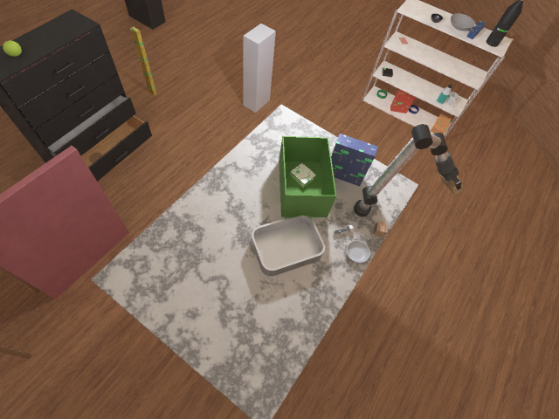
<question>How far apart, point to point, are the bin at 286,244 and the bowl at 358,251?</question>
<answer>Somewhere around 0.30 metres.</answer>
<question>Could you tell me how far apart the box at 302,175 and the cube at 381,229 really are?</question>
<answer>I'd say 0.41 metres.</answer>
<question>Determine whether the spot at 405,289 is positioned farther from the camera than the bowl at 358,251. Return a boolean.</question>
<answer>true</answer>
